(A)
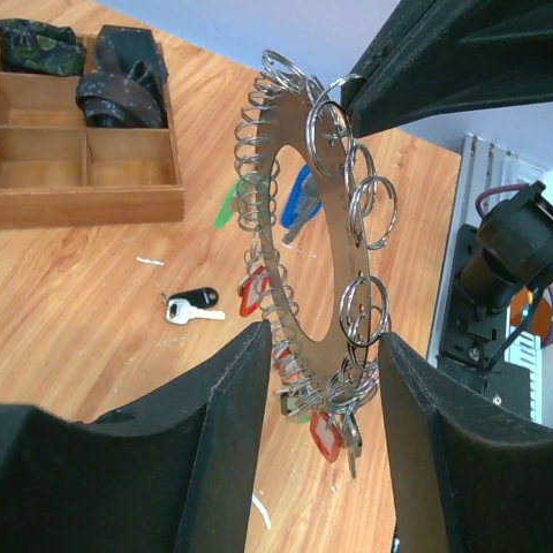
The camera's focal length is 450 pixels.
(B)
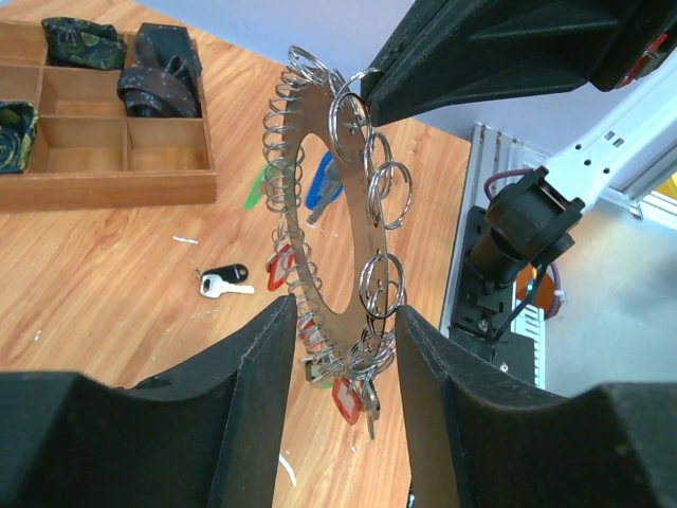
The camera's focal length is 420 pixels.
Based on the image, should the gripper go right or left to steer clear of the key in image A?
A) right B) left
A) right
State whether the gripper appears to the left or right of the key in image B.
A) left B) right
B) right
